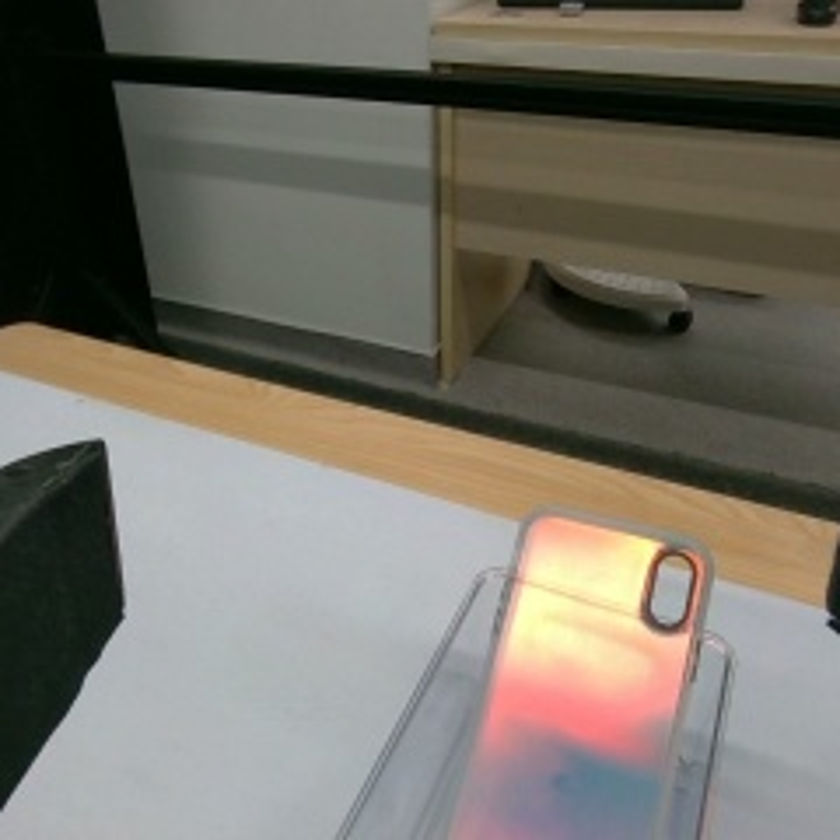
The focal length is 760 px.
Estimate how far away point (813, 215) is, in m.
1.22
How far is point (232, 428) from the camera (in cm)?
56.2
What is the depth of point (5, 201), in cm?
141.8
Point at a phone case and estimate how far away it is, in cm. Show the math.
Location: (568, 771)
Endpoints: (490, 670), (679, 706)
Size in pixels = √((679 − 490)² + (706 − 670)²) = 192 px
Actual size ≈ 6.8 cm
Distance = focal length × actual size ÷ size in pixels = 760 × 6.8 ÷ 192 = 26.9 cm
